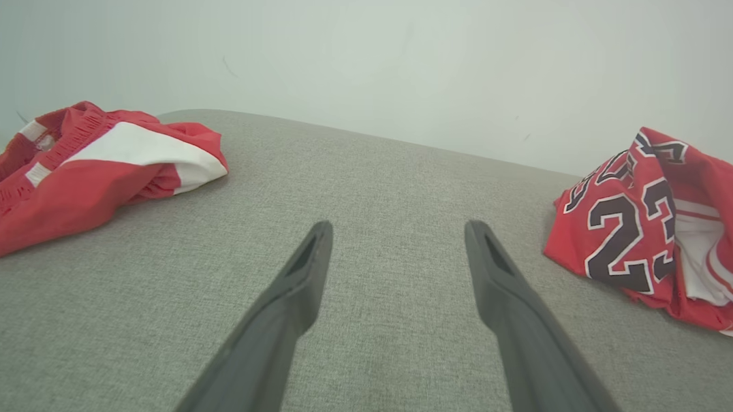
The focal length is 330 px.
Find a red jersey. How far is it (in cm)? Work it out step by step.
Pixel: (661, 224)
Endpoints: (649, 306), (717, 158)
Apparent span = sqrt((717 - 649)**2 + (306 - 158)**2) = 163 px
Physical span ~ 12.1 cm
Depth = focal length * physical span / apparent span = 330 * 12.1 / 163 = 24.5 cm
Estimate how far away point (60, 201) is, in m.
0.201
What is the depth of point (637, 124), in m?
0.617
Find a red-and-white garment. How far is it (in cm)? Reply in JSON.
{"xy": [74, 166], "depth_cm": 20.8}
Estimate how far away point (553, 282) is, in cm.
25.9
